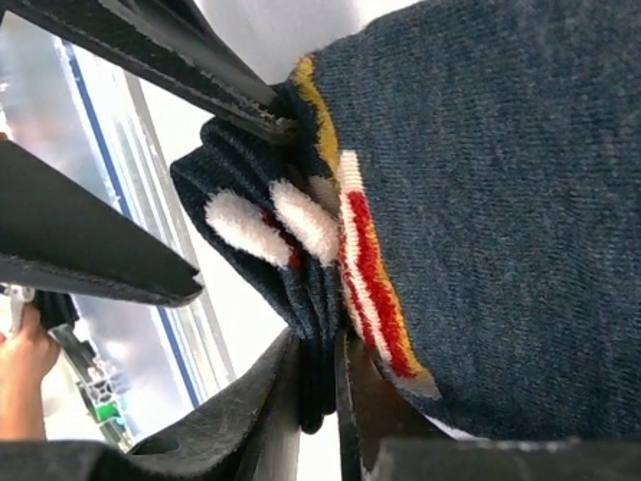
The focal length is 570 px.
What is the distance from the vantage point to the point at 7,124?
2.210ft

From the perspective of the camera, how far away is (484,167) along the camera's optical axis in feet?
0.267

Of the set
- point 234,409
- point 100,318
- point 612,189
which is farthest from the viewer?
point 100,318

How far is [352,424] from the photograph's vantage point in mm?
83

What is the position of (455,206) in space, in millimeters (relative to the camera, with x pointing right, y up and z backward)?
(21, 5, -88)

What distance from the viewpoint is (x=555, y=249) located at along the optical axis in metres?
0.076

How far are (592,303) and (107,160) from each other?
0.283 m

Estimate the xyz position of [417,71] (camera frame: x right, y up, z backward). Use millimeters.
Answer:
(15, 25, -86)

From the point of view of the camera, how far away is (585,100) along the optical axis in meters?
0.066

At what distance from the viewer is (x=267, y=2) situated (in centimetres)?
14.3

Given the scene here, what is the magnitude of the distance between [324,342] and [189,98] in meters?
0.061

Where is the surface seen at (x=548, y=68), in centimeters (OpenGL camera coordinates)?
(2.8, 2.1, -6.9)

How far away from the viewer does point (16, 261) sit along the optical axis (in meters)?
0.114

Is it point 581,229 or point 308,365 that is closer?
point 581,229

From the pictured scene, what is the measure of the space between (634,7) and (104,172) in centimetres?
29.6

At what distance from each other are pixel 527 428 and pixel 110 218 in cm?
10.8

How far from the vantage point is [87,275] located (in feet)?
0.396

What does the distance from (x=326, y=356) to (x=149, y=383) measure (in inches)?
16.01

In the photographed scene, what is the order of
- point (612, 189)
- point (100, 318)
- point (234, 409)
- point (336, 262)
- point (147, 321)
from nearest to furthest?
point (612, 189), point (234, 409), point (336, 262), point (147, 321), point (100, 318)

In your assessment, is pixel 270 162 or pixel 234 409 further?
pixel 270 162

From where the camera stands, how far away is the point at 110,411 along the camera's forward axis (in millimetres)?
844

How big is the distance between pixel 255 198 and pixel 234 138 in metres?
0.014

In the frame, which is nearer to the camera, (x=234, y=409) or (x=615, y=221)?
(x=615, y=221)
